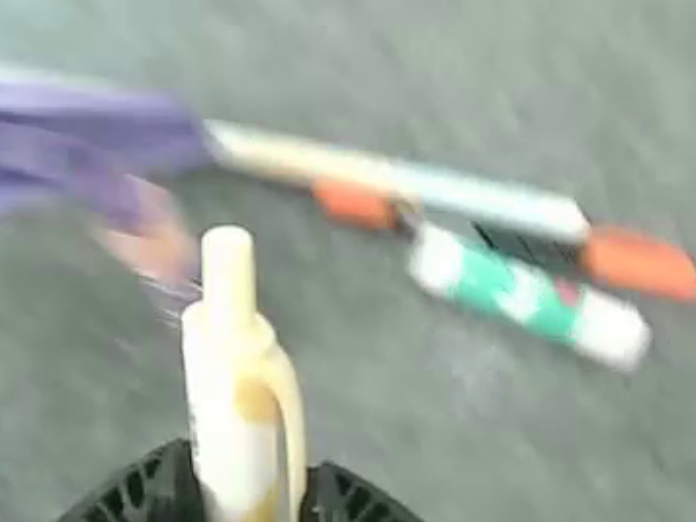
the cream plastic pen at (227, 356) depth value = 11.5 centimetres
the spot at (296, 350) camera depth = 31.9 centimetres
the spot at (239, 323) depth estimate = 11.5 centimetres
the spot at (665, 198) camera distance = 34.2 centimetres
the spot at (509, 163) camera distance = 34.2 centimetres
